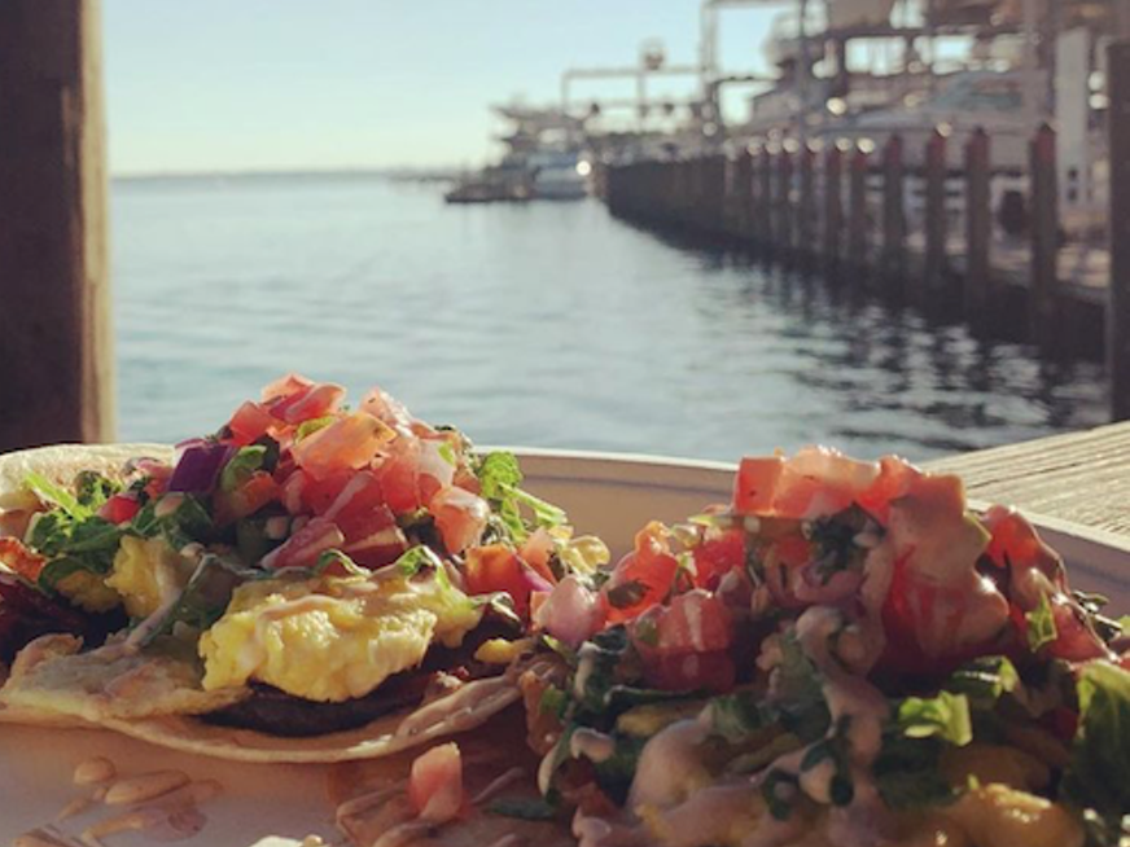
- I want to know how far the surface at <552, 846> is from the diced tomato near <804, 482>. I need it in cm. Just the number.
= 6.9
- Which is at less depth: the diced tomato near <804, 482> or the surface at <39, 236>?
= diced tomato near <804, 482>
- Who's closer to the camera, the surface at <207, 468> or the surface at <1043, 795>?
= surface at <1043, 795>
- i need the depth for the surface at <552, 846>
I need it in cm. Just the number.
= 38.4
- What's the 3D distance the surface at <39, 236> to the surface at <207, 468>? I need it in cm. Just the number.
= 17.5
